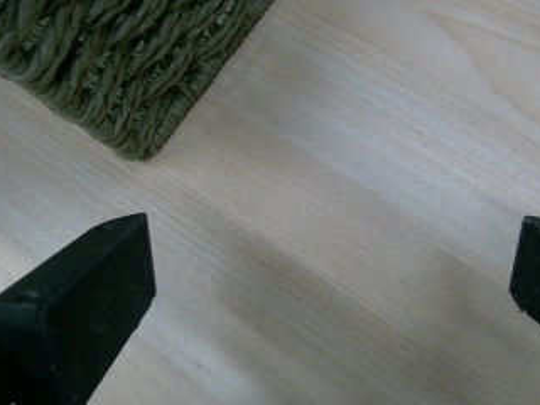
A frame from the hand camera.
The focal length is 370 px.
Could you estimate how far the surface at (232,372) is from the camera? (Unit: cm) 11.2 centimeters.
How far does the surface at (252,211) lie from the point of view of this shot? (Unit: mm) The surface at (252,211) sits about 123 millimeters away.
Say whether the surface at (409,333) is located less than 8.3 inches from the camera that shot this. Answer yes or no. yes
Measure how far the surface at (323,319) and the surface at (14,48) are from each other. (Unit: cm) roughly 10.1 centimeters
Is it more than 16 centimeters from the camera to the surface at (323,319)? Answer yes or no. no
